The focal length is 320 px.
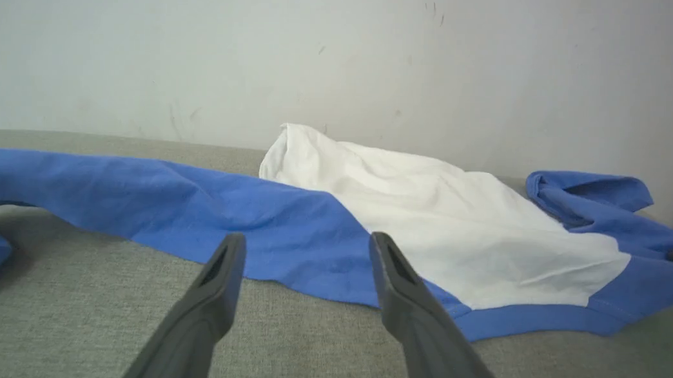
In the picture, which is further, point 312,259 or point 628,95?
point 628,95

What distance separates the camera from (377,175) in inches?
14.91

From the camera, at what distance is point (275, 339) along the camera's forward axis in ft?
0.61

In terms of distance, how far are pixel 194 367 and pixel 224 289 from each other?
1.9 centimetres

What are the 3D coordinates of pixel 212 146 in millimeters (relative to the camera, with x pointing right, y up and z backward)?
(-160, 55, -406)

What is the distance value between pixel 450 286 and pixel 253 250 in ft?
0.49

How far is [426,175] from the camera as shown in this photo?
0.38 m

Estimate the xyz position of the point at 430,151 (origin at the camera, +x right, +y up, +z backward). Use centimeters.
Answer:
(18.1, 7.2, -63.2)

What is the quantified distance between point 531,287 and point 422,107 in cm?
40.3

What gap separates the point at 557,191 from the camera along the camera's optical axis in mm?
390

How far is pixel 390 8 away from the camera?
0.49 m

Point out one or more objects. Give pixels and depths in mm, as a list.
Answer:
- garment (436, 230): 254 mm
- pale wall (320, 44): 505 mm

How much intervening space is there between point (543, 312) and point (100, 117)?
648 millimetres

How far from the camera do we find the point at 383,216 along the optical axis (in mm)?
263

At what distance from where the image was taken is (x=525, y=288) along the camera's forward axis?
0.25 m

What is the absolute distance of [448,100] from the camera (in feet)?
1.91

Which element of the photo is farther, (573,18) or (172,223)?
(573,18)

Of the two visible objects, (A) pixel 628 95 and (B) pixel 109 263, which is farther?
(A) pixel 628 95
